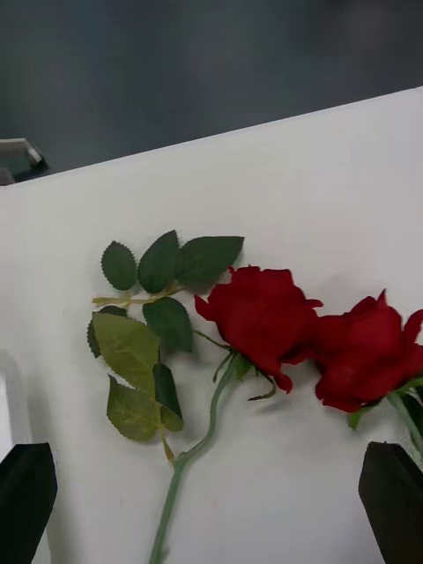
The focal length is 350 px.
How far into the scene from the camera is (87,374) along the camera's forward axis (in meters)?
0.266

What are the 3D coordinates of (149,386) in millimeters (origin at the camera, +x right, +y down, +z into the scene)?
(-45, 78, 256)

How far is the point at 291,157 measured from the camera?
0.366m

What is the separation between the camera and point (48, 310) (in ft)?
0.939

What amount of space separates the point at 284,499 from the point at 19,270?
0.911 feet

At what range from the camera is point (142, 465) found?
241mm

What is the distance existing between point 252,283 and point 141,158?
208 mm

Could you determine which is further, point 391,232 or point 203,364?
point 391,232

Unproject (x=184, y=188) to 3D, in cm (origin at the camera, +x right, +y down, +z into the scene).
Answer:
(-2.5, -9.4, 34.4)

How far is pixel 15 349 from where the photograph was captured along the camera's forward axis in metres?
0.272

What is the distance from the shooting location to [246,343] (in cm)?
22.3

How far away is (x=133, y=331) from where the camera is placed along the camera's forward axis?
0.256m

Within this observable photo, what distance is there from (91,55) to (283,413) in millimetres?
1148

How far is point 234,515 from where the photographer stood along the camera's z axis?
0.754 ft

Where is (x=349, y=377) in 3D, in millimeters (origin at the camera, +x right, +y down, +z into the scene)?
(88, 60, 217)

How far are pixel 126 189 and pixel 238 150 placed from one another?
12.6 centimetres

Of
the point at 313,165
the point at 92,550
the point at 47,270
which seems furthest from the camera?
the point at 313,165

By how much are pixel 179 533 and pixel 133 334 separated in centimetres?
13.6

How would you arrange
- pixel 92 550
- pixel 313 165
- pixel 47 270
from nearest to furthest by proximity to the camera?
pixel 92 550
pixel 47 270
pixel 313 165

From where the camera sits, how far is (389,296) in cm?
30.2

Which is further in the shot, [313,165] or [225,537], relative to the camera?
[313,165]

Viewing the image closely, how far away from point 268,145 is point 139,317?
231mm

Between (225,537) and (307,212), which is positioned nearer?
(225,537)
